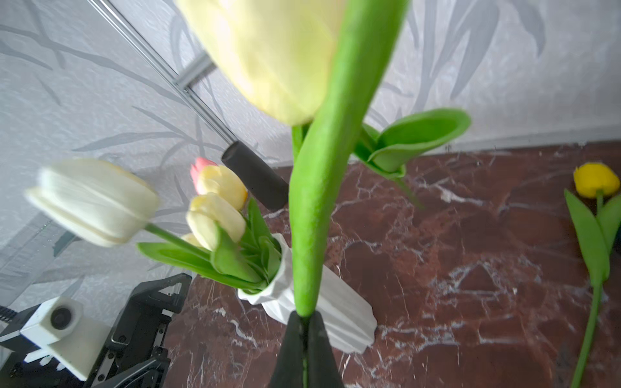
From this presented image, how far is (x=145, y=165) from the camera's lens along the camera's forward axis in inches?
27.38

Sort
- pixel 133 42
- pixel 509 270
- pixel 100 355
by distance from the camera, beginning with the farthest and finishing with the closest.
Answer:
pixel 133 42, pixel 509 270, pixel 100 355

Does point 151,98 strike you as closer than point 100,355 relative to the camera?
No

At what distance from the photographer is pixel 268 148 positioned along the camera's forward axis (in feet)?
2.768

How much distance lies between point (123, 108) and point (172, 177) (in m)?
0.228

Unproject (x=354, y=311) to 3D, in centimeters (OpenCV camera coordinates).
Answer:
(7.3, 15.2, 30.6)

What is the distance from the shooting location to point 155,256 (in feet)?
0.517

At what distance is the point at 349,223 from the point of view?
0.499 metres

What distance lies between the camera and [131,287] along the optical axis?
0.682m

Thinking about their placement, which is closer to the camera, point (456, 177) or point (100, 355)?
point (100, 355)

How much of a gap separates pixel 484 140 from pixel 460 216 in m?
0.177

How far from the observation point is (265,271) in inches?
7.84

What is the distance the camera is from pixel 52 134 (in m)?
0.553

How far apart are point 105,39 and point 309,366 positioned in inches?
35.82

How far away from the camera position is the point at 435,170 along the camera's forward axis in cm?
45.2

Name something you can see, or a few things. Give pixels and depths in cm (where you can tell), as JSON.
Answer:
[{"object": "white ribbed vase", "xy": [335, 312], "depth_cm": 26.9}, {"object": "yellow tulip", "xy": [596, 179]}, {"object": "cream tulip", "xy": [268, 50]}]

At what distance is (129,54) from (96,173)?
31.24 inches

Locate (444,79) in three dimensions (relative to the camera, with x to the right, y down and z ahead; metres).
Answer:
(0.259, -0.198, 0.396)
